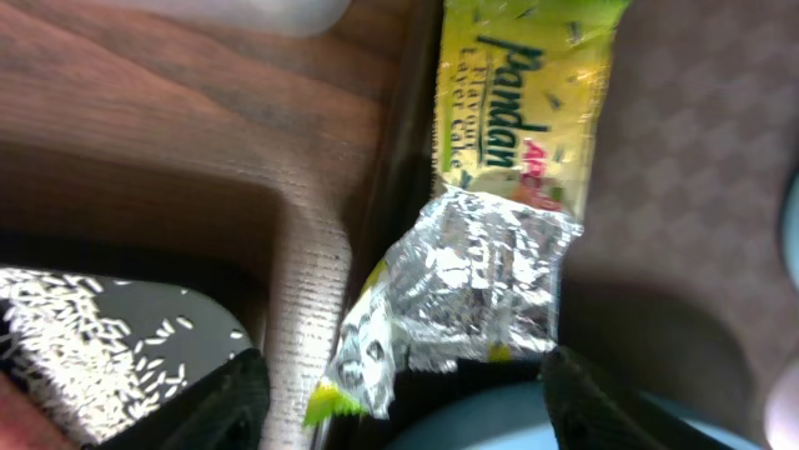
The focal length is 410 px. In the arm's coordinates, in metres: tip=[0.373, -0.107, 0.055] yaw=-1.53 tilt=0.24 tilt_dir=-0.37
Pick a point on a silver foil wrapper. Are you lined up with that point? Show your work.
Silver foil wrapper: pixel (458, 299)
Going straight down, the gripper lands at: (390, 316)
Gap right in the image ≈ 0.024 m
Gap up in the image ≈ 0.000 m
Image right, in the arm's axes = (cos(yaw), sin(yaw)) = (cos(-1.53), sin(-1.53)) = (0.041, -0.999)
Image up, in the arm's axes = (-sin(yaw), cos(yaw)) = (0.999, 0.041)
Move = gap right × image right + gap up × image up = 0.024 × (0.041, -0.999) + 0.000 × (0.999, 0.041) = (0.001, -0.024) m
New position = tip + move = (0.373, -0.107) + (0.001, -0.024) = (0.374, -0.131) m
Distance to move = √(0.001² + (-0.024)²) = 0.024 m
Lined up (within 0.02 m)? 0.024 ≥ 0.02, so no
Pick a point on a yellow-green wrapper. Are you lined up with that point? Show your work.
Yellow-green wrapper: pixel (526, 48)
Going straight down, the gripper lands at: (390, 316)
Gap right in the image ≈ 0.039 m
Gap up in the image ≈ 0.078 m
Image right, in the arm's axes = (cos(yaw), sin(yaw)) = (cos(-1.53), sin(-1.53)) = (0.041, -0.999)
Image up, in the arm's axes = (-sin(yaw), cos(yaw)) = (0.999, 0.041)
Move = gap right × image right + gap up × image up = 0.039 × (0.041, -0.999) + 0.078 × (0.999, 0.041) = (0.080, -0.036) m
New position = tip + move = (0.373, -0.107) + (0.080, -0.036) = (0.453, -0.143) m
Distance to move = √(0.080² + (-0.036)²) = 0.088 m
Lined up (within 0.02 m)? 0.088 ≥ 0.02, so no
